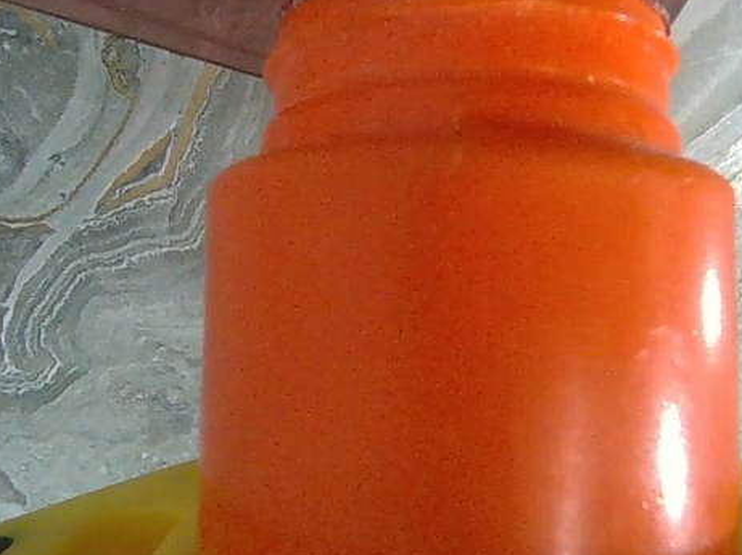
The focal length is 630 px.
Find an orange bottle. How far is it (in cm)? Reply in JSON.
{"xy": [472, 420], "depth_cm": 5.1}
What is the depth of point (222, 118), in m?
0.110
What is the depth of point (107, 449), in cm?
13.6
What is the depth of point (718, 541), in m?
0.058
